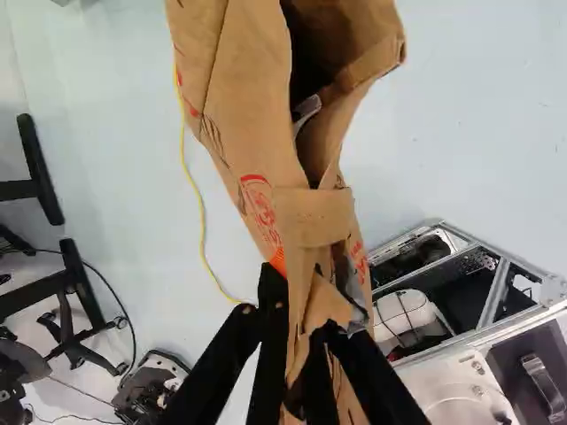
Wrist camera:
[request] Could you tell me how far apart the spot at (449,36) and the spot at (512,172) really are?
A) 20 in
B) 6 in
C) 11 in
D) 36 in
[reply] A)
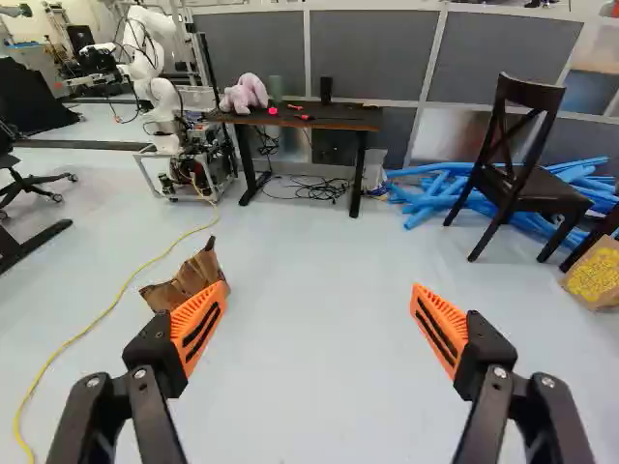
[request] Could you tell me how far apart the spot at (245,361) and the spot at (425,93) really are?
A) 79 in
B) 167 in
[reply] A)
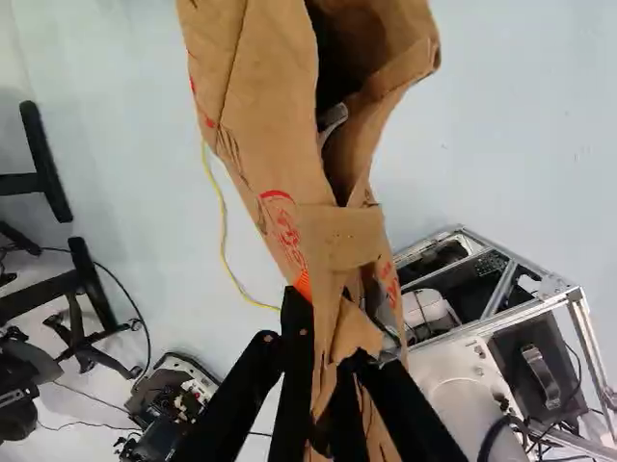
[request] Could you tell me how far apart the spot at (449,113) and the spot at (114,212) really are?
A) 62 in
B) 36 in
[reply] A)
